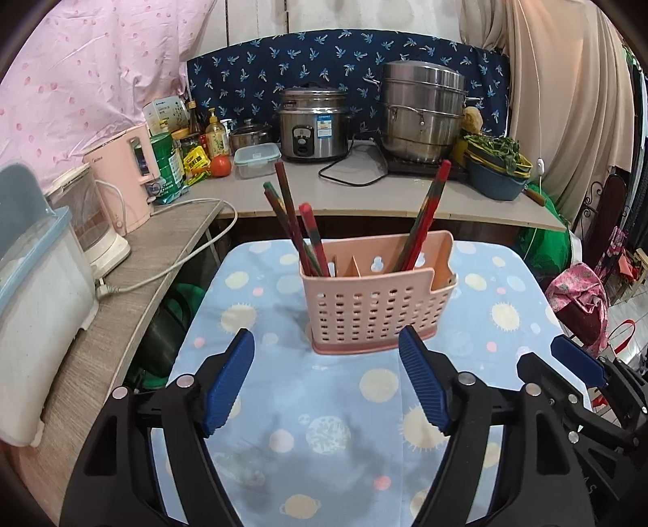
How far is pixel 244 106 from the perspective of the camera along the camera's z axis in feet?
3.05

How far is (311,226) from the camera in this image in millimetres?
173

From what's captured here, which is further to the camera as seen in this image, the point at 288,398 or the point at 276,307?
the point at 276,307

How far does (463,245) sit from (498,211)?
0.740 ft

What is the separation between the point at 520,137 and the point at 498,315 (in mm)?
943

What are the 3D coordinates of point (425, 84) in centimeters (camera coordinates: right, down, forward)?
(27.8, -49.3, 51.6)

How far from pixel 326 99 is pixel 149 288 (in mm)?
716

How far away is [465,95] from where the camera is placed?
53.9 cm

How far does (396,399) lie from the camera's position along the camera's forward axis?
0.891ft

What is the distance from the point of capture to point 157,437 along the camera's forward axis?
0.22 meters

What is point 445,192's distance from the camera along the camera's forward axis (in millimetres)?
645

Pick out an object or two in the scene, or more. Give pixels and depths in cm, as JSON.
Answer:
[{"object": "tabletop", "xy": [506, 292], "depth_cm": 38.7}, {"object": "pink perforated plastic utensil caddy", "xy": [377, 300], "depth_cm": 26.3}, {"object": "pink electric kettle", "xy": [122, 178], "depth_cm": 42.2}, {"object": "steel rice cooker", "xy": [314, 126], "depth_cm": 70.3}, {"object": "grey counter", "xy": [308, 191], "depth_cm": 64.2}, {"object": "stacked steel steamer pot", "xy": [421, 110], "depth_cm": 56.8}]

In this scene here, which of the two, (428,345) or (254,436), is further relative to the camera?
(428,345)

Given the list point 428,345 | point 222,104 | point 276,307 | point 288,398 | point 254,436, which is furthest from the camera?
point 222,104

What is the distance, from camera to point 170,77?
0.67 metres

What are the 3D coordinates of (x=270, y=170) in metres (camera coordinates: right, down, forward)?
(-0.171, -0.290, 0.736)

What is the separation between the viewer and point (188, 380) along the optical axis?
0.230 ft

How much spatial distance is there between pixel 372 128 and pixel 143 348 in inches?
46.02
